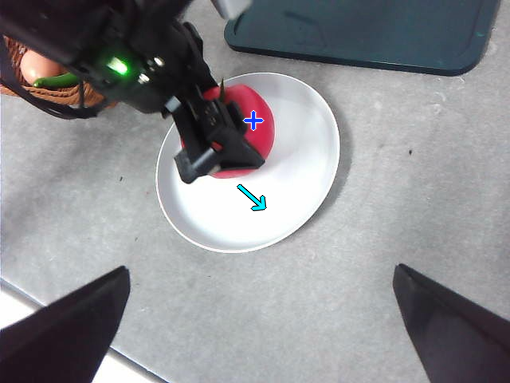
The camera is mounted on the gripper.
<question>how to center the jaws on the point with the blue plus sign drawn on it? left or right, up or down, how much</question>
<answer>0.7 cm left and 1.8 cm up in the gripper frame.</answer>
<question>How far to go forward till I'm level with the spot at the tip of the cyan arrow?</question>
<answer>Close to 20.0 cm.</answer>
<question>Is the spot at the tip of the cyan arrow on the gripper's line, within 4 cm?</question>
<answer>no</answer>
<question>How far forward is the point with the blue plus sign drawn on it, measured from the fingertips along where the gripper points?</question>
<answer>It's 19.8 cm.</answer>
